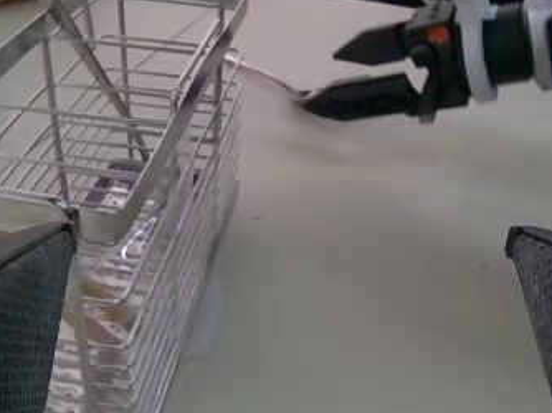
- From this vantage point, how far off is point (x=42, y=303)? (Unit: millimetres) Tell me briefly.
- It's about 85 millimeters away.
- Depth check: which is nearer the camera, point (x=116, y=380) or point (x=428, y=169)? Tell me briefly.
- Point (x=116, y=380), I think.
- How far away from the viewer does point (x=78, y=0) sit? (Unit: millimetres) Tell me briefly.
- It's roughly 307 millimeters from the lens.
- Could you estimate how far point (x=90, y=395) is from the camera? (Unit: millimetres) Tell me briefly.
- Point (x=90, y=395) sits about 211 millimeters away.
- 500 millimeters — is point (x=93, y=339) closer than that to the camera? Write 1 for yes and 0 for no.
- 1
- Camera-to-point (x=212, y=380) range? (Unit: millimetres) Tell me briefly.
- Looks like 300 millimeters.
